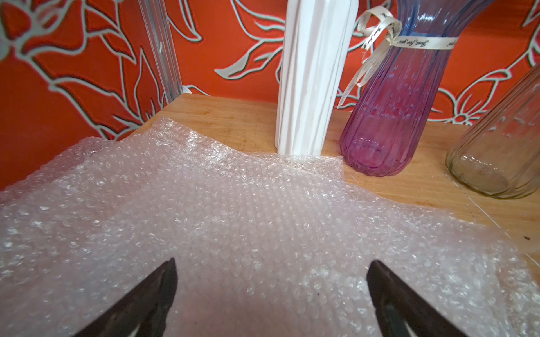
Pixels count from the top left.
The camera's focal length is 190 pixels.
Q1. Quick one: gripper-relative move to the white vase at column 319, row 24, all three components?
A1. 4.8cm right, 12.0cm up and 17.2cm forward, relative to the hand.

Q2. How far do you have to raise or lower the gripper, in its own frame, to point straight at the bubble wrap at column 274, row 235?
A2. For the arm to point straight at the bubble wrap at column 274, row 235, its up/down shift in gripper coordinates is 5.7cm down.

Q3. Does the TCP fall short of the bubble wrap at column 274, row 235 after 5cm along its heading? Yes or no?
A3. Yes.

